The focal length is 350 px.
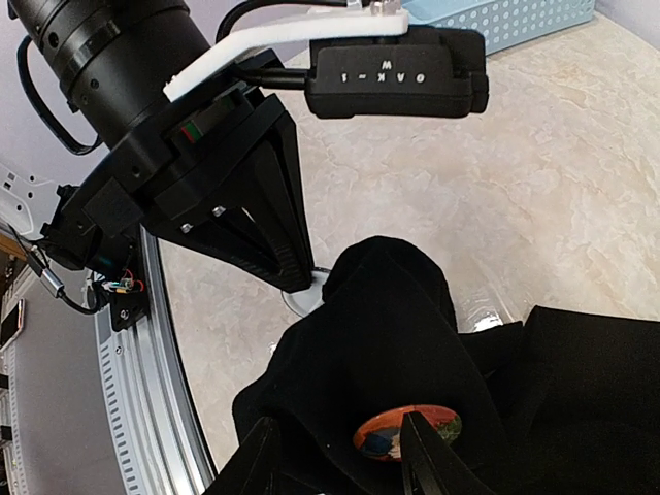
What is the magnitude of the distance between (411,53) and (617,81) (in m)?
0.391

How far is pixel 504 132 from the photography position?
307 mm

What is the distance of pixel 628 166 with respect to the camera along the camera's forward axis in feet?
0.802

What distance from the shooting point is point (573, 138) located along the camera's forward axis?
0.276 m

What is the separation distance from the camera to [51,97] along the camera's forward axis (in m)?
0.396

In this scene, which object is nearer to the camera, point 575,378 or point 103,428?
point 575,378

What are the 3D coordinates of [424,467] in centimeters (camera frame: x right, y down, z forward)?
(2.0, 4.9, 6.6)

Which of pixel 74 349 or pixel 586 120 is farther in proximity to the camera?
pixel 74 349

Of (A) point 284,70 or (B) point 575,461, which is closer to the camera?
(A) point 284,70

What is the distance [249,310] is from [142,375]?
16.4 cm

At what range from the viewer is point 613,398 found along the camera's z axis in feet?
0.598

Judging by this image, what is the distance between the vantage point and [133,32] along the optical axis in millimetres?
89

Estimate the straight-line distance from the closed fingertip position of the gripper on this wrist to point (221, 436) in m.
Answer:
0.252

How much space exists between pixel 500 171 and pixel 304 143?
0.218m

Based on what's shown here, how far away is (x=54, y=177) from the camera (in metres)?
0.492

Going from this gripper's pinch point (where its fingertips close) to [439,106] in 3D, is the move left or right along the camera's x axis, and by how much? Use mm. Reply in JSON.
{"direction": "right", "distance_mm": 27}

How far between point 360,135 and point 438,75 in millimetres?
299

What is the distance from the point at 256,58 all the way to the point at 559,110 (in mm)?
330

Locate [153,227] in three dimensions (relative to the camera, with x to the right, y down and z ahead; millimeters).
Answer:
(-75, -9, 133)

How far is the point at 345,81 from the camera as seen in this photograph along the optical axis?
0.087 meters

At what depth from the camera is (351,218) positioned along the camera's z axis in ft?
1.084

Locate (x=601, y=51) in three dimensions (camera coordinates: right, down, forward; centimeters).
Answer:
(33.5, -24.6, 30.0)

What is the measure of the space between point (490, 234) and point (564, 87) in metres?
0.209

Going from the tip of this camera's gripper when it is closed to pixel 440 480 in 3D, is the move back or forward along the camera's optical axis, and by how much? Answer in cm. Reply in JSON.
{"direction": "back", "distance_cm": 3.4}

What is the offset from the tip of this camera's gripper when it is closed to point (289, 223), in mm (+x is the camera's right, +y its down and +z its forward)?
(-19, -63, 50)

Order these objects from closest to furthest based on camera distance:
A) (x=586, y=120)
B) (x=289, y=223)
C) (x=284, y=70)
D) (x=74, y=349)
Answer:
(x=284, y=70), (x=289, y=223), (x=586, y=120), (x=74, y=349)

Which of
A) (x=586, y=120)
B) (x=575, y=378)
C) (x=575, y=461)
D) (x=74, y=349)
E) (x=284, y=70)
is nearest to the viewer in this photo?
(x=284, y=70)
